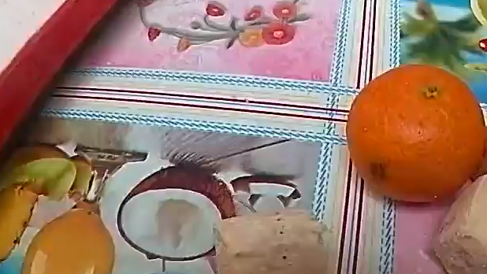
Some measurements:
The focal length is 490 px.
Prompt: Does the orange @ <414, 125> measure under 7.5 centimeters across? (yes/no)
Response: yes

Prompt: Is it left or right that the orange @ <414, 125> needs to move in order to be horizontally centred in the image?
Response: left

